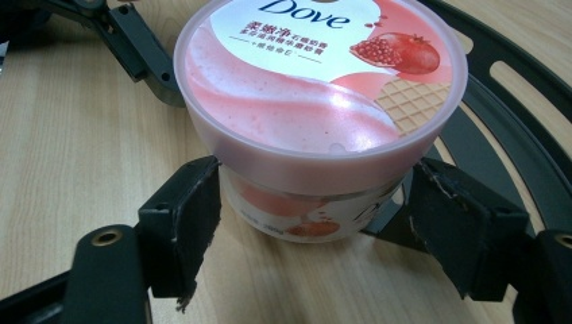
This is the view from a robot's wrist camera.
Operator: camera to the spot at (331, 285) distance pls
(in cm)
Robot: 14.3
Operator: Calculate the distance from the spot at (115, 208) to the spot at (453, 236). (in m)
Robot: 0.160
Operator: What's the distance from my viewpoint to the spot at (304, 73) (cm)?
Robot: 7.9
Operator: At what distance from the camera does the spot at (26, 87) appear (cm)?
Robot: 20.6
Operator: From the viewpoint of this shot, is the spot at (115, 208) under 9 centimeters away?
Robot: No
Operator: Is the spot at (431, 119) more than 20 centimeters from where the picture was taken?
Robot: No
